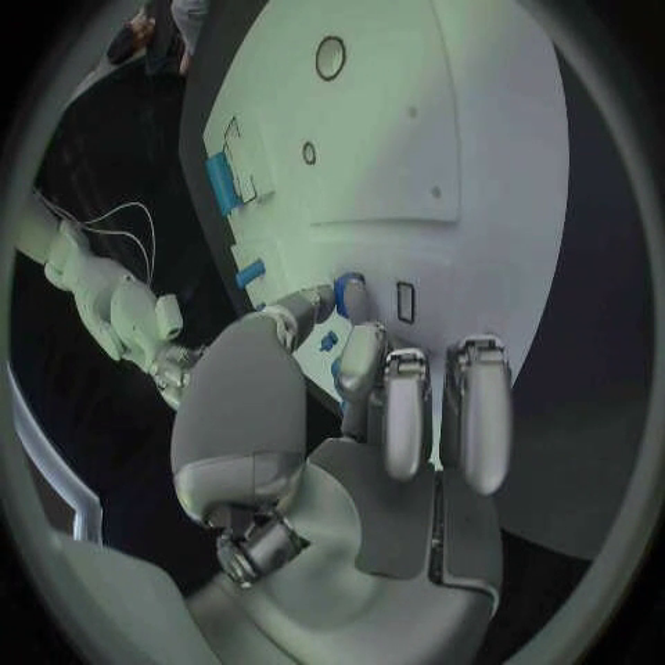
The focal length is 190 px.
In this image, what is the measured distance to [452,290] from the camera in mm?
92

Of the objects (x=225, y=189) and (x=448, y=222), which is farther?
(x=225, y=189)

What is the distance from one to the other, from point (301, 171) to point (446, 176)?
3.88 inches

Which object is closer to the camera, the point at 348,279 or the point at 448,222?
the point at 448,222

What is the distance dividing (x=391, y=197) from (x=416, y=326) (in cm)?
6.5

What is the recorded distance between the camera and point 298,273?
0.611 feet

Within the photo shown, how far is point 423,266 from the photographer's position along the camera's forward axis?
0.10 m

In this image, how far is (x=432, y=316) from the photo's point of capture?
106 millimetres

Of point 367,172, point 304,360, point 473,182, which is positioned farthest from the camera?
point 304,360

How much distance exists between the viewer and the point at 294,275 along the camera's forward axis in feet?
0.64

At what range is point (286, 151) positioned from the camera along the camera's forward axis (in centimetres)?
11.6

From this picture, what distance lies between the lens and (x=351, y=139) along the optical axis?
0.08 meters

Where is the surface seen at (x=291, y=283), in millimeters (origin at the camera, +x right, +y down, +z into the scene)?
(-49, -43, 205)

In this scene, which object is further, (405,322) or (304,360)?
(304,360)

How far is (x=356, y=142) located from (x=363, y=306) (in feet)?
0.27

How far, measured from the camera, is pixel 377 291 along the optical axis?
125 millimetres

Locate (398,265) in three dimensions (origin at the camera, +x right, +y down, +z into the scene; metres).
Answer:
(0.037, -0.032, 0.107)

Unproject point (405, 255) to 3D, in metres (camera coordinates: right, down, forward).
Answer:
(0.040, -0.035, 0.101)

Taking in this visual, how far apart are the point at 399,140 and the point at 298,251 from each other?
12.1 centimetres

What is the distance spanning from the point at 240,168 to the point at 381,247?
158mm

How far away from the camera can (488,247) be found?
0.225 ft

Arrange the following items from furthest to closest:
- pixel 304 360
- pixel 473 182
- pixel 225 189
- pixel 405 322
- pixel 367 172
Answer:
pixel 304 360
pixel 225 189
pixel 405 322
pixel 367 172
pixel 473 182

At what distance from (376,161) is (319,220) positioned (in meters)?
0.06
